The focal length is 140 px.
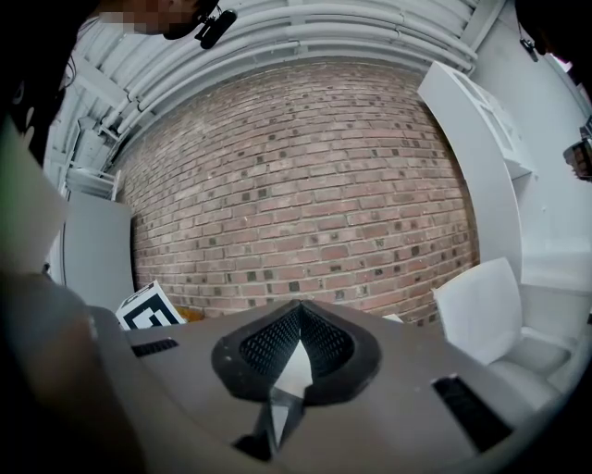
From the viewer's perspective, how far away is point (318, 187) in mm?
569

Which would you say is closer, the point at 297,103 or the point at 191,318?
the point at 191,318

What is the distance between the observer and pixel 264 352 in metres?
0.07

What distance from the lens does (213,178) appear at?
25.04 inches

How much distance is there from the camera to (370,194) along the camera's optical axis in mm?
543

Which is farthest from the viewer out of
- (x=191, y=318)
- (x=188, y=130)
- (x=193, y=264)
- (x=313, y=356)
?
(x=188, y=130)

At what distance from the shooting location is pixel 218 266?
59.4 cm

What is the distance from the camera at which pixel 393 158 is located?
1.780 ft

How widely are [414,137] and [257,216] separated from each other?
0.92 metres

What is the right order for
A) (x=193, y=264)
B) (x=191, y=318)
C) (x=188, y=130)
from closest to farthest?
(x=191, y=318) < (x=193, y=264) < (x=188, y=130)

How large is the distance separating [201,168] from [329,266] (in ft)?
2.76

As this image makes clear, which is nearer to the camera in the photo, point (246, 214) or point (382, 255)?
point (382, 255)

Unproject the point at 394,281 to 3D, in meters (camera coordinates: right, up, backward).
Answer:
(0.400, -0.201, -0.503)

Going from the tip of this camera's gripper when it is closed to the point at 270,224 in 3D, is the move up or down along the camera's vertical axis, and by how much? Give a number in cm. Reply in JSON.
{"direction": "up", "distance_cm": 9.2}

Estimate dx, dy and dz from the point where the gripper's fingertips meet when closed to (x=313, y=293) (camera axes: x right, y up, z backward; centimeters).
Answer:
(6.5, -18.6, -43.2)

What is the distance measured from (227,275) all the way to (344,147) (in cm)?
79.8

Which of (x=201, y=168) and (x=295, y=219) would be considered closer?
(x=295, y=219)

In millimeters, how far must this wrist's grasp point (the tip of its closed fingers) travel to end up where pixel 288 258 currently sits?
457

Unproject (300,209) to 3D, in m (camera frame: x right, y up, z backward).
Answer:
(0.006, 0.100, -0.571)

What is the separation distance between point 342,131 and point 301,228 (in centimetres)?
51.8

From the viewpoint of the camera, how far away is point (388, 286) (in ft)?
1.65

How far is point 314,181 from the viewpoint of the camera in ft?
1.88

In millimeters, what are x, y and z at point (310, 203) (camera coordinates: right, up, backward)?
(48, 126, -568)

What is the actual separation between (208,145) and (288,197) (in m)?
0.62

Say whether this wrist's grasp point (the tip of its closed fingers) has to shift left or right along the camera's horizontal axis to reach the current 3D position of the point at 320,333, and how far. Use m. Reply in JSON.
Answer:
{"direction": "right", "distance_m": 0.021}

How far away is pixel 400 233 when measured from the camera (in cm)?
51.6

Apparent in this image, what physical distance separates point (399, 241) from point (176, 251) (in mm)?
1114
